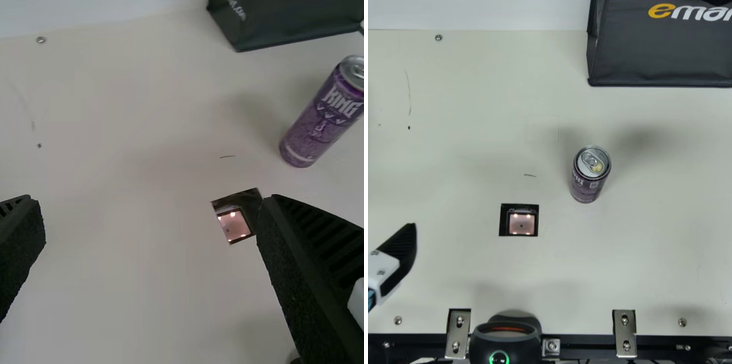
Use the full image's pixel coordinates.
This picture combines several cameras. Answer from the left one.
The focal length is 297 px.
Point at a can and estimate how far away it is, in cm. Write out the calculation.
Pixel: (334, 113)
Edges: (315, 95), (348, 129)
Size in pixels = √((348 − 315)² + (129 − 95)²) = 47 px
Real size ≈ 5.4 cm
Distance = focal length × real size / size in pixels = 297 × 5.4 / 47 = 34.1 cm
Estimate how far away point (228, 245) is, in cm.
36.0
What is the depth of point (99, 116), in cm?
42.5
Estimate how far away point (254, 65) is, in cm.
51.1
